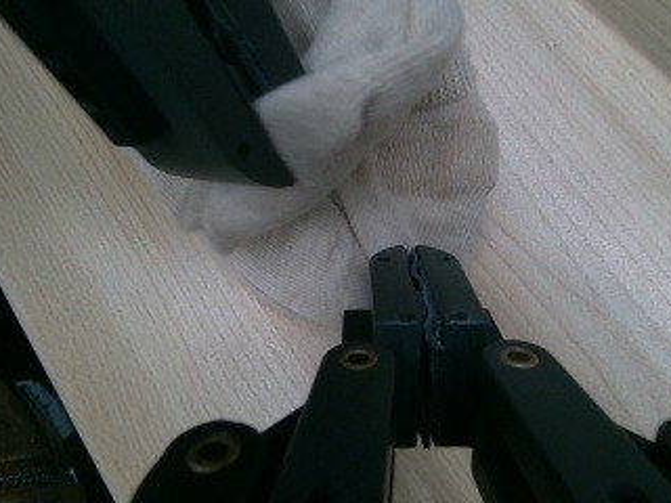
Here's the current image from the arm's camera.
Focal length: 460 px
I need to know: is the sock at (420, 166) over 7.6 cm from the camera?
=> yes
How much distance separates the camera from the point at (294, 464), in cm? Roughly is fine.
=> 5 cm
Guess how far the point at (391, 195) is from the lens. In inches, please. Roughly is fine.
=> 4 in
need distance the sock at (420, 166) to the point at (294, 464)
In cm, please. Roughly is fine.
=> 7 cm
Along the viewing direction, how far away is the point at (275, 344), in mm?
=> 114 mm
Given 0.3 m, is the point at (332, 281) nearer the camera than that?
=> yes
